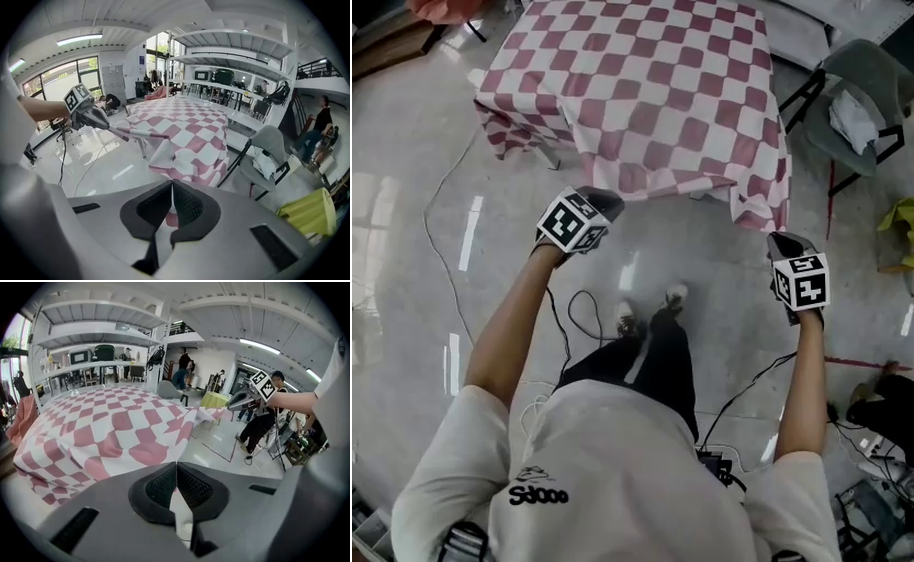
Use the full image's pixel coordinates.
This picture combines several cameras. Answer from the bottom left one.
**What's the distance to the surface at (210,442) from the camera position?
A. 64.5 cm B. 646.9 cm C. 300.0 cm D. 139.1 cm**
D.

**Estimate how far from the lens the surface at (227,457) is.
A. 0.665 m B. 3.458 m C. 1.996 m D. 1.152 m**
D.

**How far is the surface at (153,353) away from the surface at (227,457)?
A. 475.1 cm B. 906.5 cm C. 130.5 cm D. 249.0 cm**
D.

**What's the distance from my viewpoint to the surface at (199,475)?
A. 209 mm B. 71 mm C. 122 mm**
B.

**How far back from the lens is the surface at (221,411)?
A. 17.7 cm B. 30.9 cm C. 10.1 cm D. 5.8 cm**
B.

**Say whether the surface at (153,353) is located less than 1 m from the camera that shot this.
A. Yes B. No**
B.

